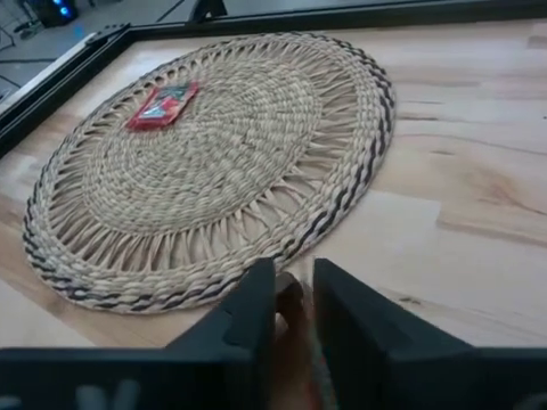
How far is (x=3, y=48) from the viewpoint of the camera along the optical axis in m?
3.60

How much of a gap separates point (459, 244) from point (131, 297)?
0.684 ft

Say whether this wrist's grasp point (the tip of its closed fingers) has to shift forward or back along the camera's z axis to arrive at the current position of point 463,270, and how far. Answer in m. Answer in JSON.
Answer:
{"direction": "forward", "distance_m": 0.094}

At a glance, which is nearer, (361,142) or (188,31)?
(361,142)

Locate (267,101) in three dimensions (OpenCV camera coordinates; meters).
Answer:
(-0.006, -0.098, 0.355)

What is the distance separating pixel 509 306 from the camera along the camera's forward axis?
0.19 metres

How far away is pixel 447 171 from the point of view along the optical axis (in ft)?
0.82

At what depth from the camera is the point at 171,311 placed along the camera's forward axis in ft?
0.77

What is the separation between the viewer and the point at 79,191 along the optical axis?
0.35m

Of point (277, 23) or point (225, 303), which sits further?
point (277, 23)

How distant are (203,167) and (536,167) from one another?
0.24 meters

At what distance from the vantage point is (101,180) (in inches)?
13.81

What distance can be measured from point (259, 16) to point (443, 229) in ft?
1.22

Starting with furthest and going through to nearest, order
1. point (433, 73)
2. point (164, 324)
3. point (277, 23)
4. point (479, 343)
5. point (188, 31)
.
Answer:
point (188, 31)
point (277, 23)
point (433, 73)
point (164, 324)
point (479, 343)

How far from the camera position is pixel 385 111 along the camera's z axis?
0.30m

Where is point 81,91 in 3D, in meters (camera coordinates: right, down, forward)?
(-0.273, -0.161, 0.512)

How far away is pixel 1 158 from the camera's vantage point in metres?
0.45

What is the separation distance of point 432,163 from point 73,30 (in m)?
4.05

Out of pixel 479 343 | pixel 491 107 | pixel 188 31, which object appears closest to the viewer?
pixel 479 343

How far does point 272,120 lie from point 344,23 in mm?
167

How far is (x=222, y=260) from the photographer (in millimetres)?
246

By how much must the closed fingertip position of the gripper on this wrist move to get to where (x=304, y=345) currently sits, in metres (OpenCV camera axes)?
(0.011, 0.055, 0.086)

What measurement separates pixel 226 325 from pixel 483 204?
211mm

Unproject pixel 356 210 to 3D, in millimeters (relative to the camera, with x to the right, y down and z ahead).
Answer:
(55, 4, 250)

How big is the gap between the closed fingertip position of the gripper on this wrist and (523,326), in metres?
0.14

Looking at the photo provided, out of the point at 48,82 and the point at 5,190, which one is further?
the point at 48,82

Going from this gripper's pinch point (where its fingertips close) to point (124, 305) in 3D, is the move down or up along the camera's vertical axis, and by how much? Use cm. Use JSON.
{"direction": "down", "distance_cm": 4.9}
